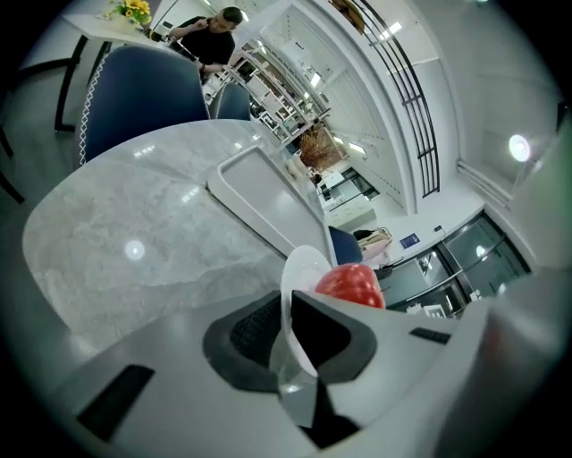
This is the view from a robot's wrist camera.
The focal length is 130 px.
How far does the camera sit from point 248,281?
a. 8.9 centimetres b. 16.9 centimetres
b
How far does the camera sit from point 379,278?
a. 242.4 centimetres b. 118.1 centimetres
a
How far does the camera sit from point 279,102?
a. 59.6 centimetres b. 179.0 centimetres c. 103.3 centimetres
b
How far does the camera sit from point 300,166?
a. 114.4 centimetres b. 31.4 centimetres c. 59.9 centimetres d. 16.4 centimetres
c
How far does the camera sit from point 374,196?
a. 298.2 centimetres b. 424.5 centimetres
b
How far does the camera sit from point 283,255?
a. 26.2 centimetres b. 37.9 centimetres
a
